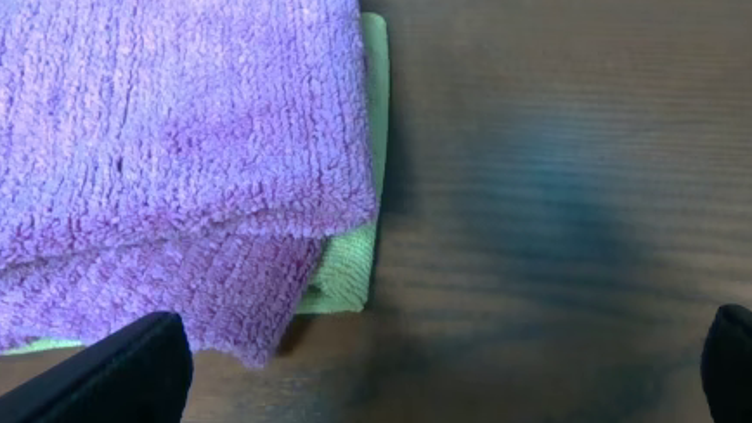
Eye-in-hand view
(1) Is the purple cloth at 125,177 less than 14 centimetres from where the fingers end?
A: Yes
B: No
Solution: A: Yes
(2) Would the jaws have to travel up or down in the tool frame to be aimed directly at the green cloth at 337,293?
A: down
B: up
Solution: A: down
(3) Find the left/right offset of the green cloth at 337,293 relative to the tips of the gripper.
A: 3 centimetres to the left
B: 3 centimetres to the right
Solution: A: 3 centimetres to the left
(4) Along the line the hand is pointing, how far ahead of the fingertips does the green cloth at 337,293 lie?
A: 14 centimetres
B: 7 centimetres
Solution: B: 7 centimetres
